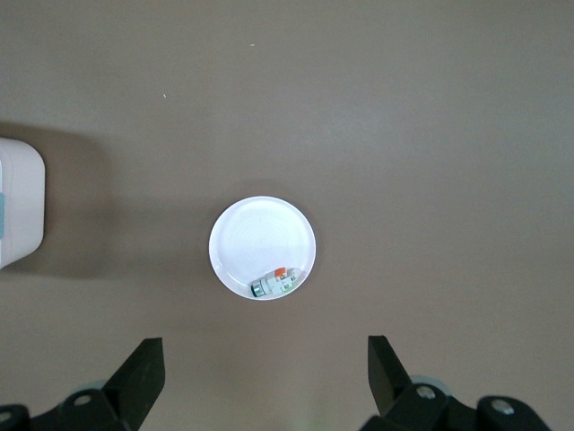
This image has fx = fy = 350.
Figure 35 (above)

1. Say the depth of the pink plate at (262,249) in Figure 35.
61.5 centimetres
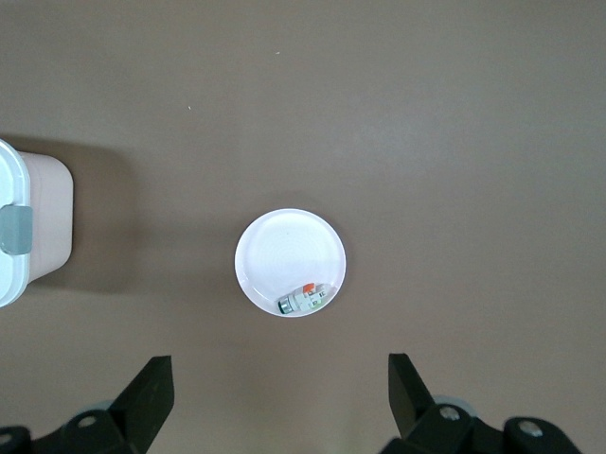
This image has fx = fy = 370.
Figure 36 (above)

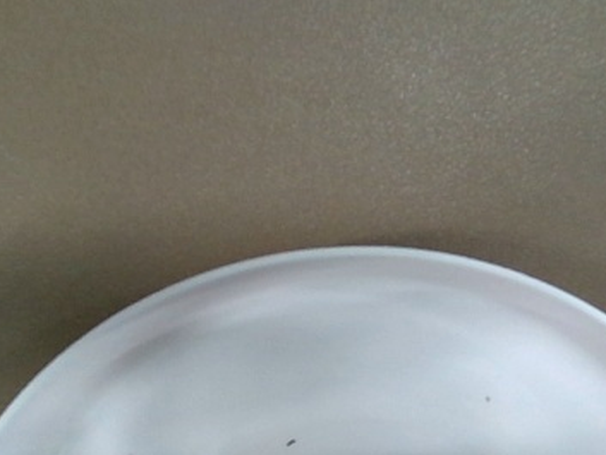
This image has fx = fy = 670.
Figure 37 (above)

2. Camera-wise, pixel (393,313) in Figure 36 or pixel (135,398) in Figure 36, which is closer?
pixel (135,398) in Figure 36
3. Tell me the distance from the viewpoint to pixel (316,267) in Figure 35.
62.5 centimetres
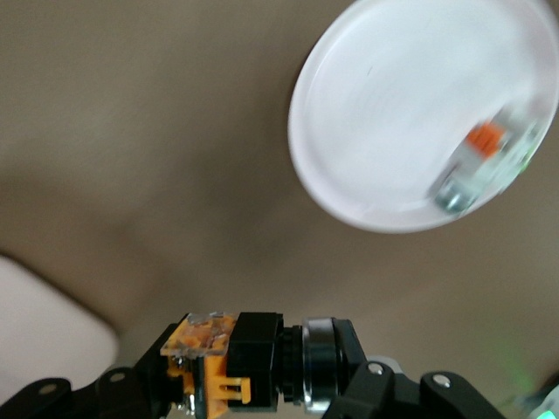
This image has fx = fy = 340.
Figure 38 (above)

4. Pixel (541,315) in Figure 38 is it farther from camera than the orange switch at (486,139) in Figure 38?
yep
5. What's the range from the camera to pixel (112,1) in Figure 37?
14.6 centimetres
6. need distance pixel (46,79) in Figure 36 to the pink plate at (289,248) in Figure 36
48.8 centimetres
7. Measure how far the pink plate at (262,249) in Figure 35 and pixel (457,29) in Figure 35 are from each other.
49.4 centimetres
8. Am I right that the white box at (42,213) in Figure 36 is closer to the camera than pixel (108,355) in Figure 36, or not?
yep
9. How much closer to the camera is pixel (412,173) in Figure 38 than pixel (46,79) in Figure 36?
32.1 centimetres
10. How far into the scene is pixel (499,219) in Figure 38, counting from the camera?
30.4 centimetres
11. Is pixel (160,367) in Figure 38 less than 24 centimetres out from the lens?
yep
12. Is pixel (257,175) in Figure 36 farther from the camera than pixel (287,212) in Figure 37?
yep
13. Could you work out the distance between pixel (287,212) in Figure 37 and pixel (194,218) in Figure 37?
2.0 centimetres
